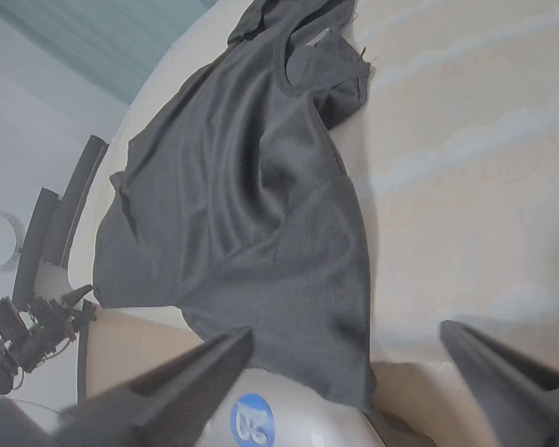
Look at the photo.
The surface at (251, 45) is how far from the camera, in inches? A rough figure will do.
12 in
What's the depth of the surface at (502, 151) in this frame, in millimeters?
79 mm
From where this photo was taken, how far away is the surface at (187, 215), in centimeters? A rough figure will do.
25 cm
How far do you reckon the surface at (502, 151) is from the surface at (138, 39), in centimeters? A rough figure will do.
246 cm
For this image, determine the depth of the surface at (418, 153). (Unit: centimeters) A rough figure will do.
11 cm
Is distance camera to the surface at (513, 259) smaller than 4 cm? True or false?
false
